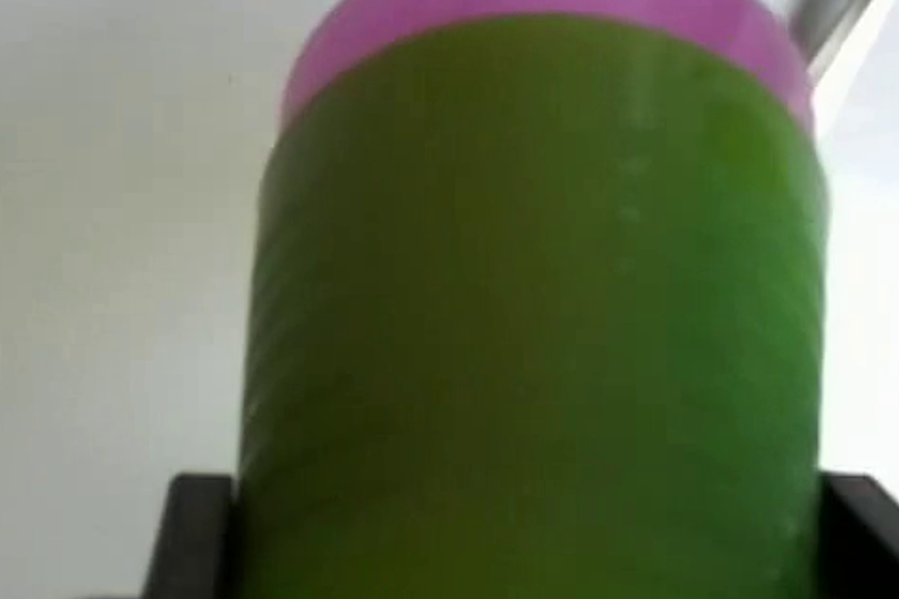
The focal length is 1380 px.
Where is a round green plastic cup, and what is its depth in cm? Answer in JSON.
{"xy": [533, 358], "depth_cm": 13.0}
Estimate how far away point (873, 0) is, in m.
0.224
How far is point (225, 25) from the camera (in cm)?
25.3
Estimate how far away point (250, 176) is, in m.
0.281
